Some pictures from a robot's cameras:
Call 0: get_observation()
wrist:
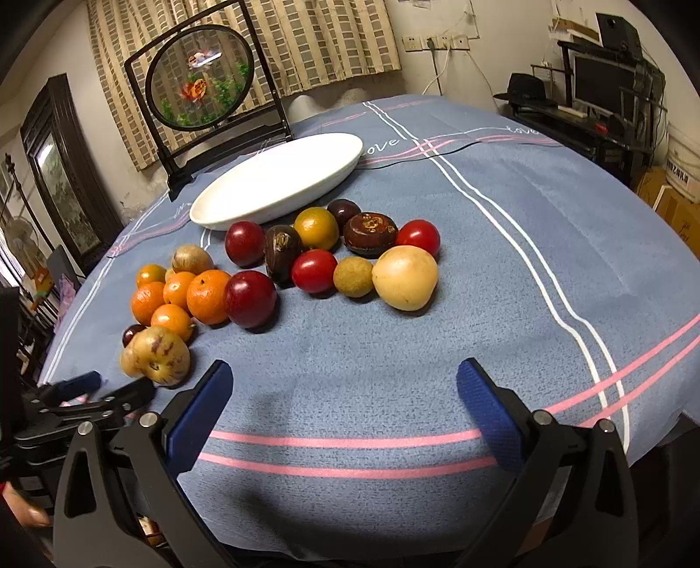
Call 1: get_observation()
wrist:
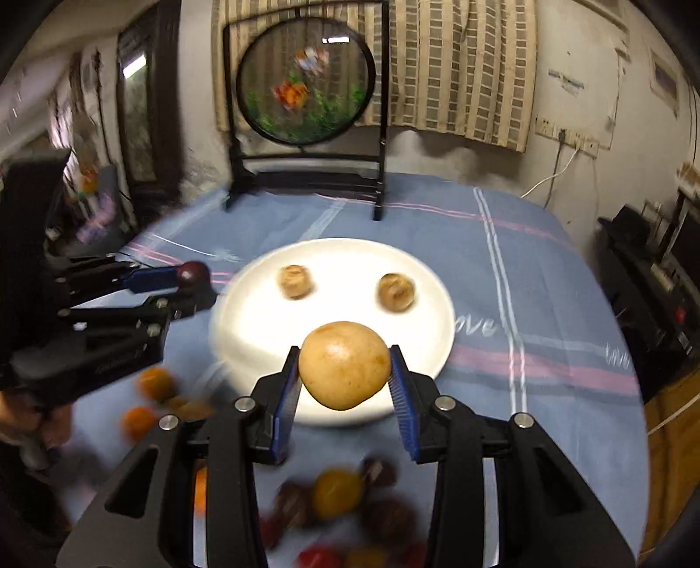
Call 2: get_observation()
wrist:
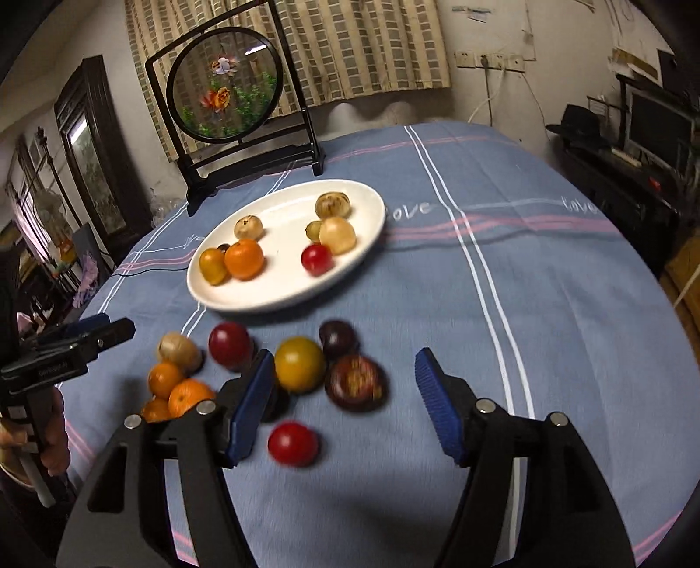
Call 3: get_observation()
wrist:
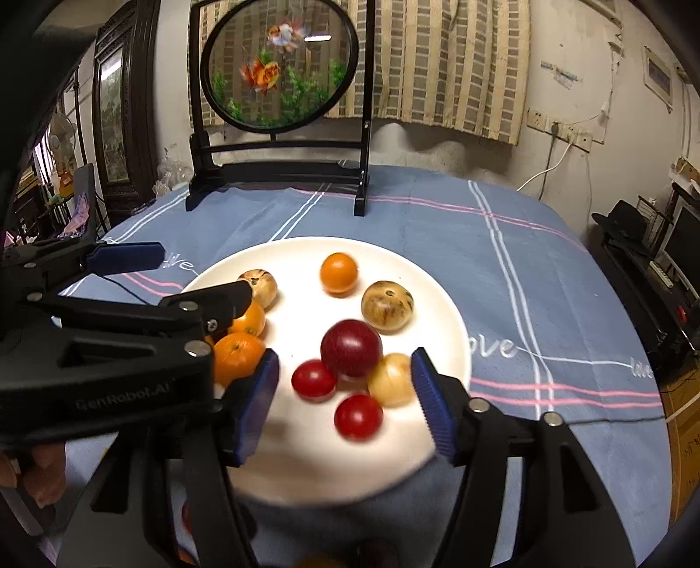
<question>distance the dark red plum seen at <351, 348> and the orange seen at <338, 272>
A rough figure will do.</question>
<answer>Roughly 102mm.</answer>
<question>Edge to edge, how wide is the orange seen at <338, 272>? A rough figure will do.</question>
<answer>I'd say 36mm.</answer>
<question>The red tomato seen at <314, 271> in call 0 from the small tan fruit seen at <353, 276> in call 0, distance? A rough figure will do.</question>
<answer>I get 28mm.</answer>
